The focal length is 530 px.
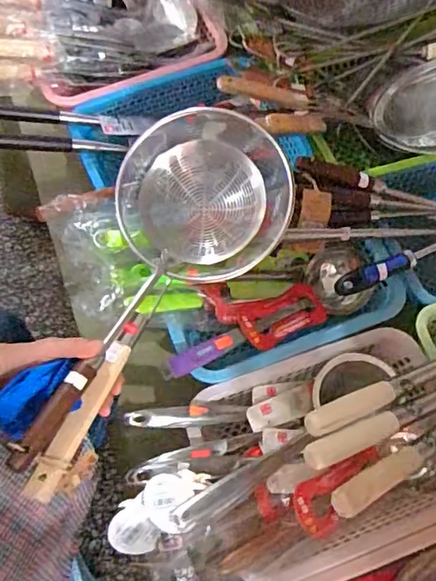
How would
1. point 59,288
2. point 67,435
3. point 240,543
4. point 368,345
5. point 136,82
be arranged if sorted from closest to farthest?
point 67,435 < point 240,543 < point 368,345 < point 136,82 < point 59,288

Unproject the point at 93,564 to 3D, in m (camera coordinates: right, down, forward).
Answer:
(-0.233, 0.512, 0.987)

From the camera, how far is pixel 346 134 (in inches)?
31.70

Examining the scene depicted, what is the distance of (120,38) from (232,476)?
655mm

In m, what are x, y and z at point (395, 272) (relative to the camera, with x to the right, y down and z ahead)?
(0.225, -0.023, 0.691)

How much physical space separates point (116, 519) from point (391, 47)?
735mm

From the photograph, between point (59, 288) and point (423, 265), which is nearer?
point (423, 265)

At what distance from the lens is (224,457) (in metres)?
0.582

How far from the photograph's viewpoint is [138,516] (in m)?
0.537

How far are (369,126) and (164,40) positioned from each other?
1.137ft

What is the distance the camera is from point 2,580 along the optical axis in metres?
0.489

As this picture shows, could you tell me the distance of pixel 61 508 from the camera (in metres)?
0.534

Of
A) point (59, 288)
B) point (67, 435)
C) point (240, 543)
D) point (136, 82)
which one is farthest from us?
point (59, 288)

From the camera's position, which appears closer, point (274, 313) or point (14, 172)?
point (274, 313)

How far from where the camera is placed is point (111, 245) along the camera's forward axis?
2.053 ft

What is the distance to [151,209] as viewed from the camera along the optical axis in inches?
25.98

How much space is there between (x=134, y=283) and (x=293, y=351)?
0.212 meters

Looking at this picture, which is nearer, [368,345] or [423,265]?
[368,345]

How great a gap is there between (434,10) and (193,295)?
58.4 centimetres

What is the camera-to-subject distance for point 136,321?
0.562m

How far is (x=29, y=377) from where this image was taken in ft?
1.632

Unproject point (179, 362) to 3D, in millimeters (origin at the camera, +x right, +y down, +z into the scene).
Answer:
(-45, 84, 618)

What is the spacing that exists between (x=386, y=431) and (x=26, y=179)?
40.03 inches
